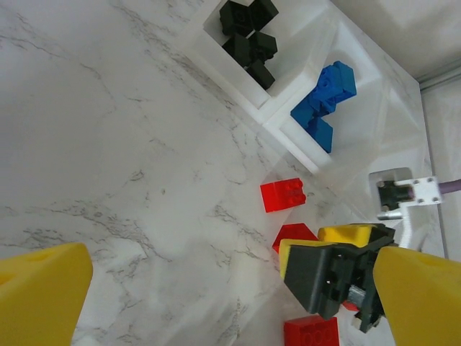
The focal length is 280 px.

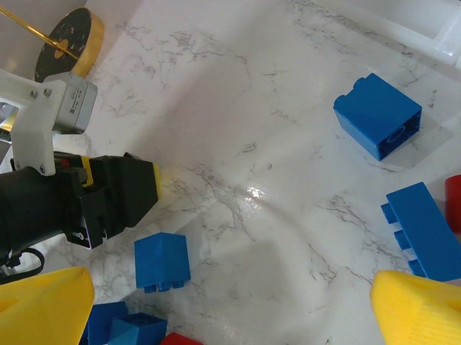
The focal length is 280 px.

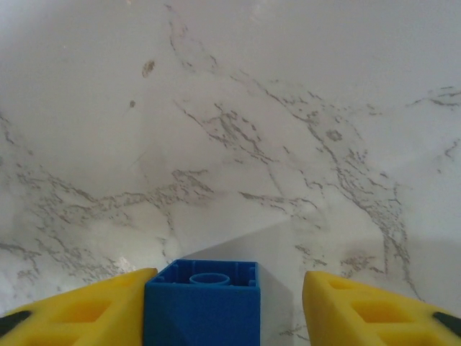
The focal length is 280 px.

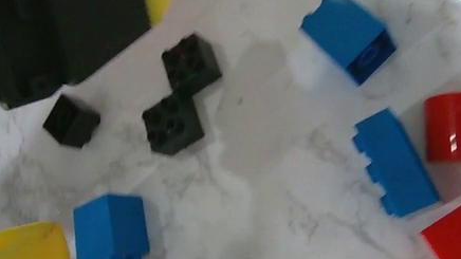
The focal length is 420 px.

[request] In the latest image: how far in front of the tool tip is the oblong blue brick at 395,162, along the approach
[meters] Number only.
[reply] 0.089
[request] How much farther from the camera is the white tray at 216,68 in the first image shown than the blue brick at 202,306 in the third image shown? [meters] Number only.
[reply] 0.199
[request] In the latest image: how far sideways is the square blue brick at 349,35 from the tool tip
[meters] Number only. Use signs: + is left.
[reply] -0.040
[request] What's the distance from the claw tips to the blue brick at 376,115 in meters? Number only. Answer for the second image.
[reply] 0.134
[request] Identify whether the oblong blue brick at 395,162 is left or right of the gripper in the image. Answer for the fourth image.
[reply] right
